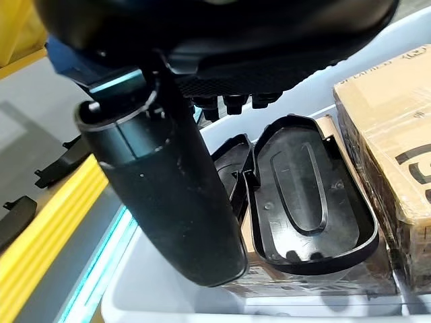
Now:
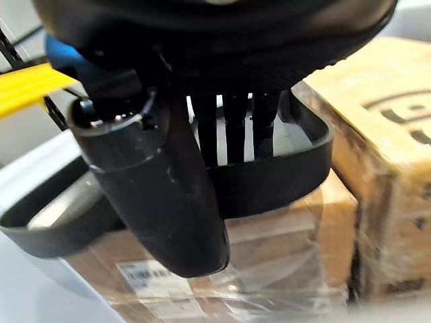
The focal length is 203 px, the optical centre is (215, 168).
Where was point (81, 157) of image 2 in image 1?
hidden
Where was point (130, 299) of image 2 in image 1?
[237, 291]
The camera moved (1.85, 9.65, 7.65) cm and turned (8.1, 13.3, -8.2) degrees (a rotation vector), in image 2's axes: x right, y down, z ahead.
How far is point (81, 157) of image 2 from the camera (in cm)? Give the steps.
Match in image 1: hidden, so can't triangulate
Estimated depth ~ 22.6 cm
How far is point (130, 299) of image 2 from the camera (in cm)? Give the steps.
Match in image 1: (237, 291)
Lens distortion: small
With the camera's turn undone = (237, 291) rotated by (-8.1, -13.3, 8.2) degrees = (167, 335)
Disparity in x = 167 - 130 = 37 px
Pixels from centre = 167 - 215 = -48 px
Depth = (focal length * move right - pixels from centre * move ahead) / disparity = (203 * 1.85 - (-48) * 7.65) / 37 = (375.55 - (-367.2)) / 37 = 742.75 / 37 = 20.1 cm
